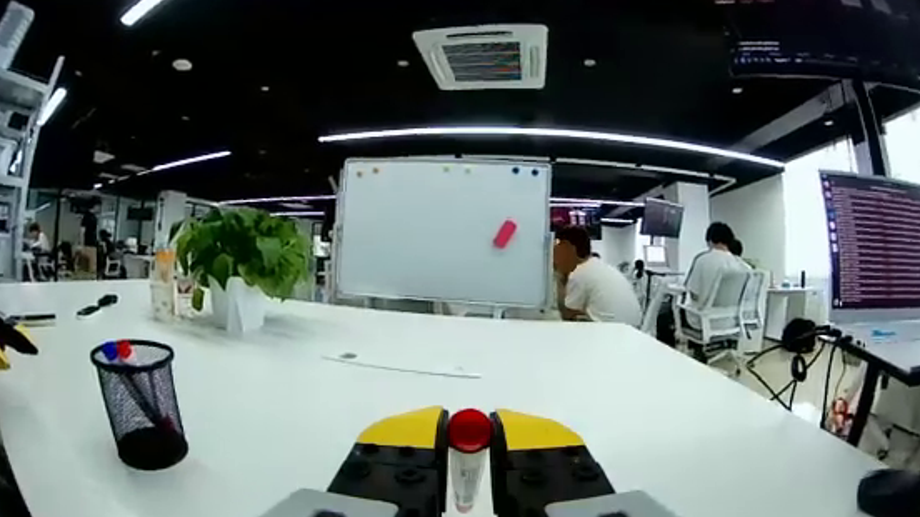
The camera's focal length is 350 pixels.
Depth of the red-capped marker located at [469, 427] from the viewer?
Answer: Looks like 4.0 inches.
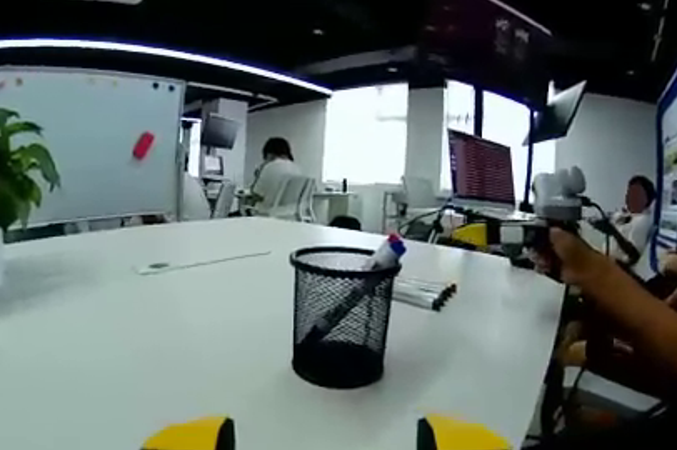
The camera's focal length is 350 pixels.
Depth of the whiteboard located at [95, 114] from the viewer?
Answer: Looks like 41.8 inches.
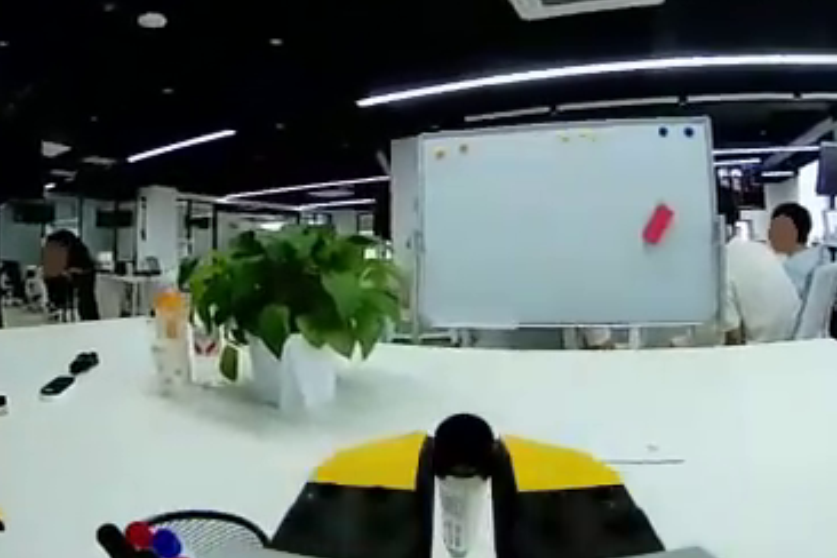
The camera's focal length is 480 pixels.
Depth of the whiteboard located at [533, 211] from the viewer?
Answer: Looks like 55.0 inches.
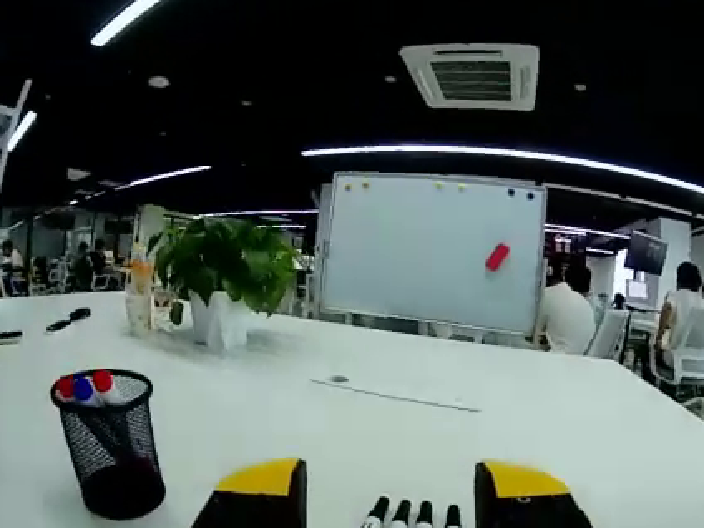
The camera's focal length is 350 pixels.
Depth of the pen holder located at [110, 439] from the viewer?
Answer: Looks like 6.8 inches.
